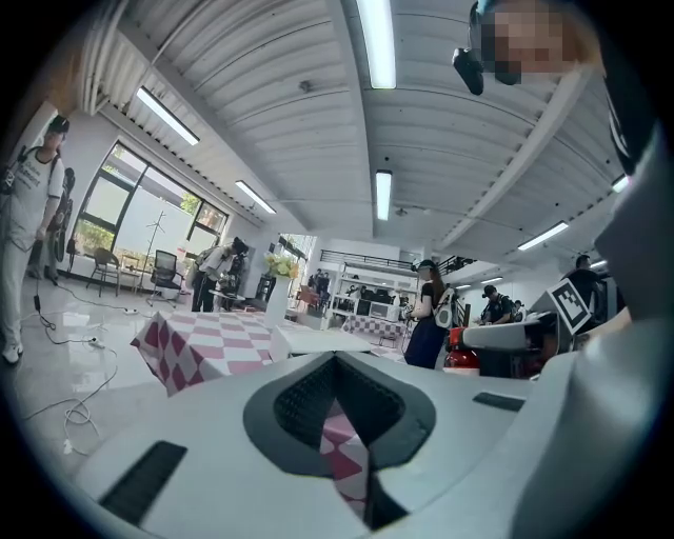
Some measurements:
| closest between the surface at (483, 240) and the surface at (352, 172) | the surface at (352, 172) |
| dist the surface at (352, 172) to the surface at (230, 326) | 9 feet |
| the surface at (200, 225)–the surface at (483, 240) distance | 24 feet |
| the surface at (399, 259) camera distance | 14 feet |
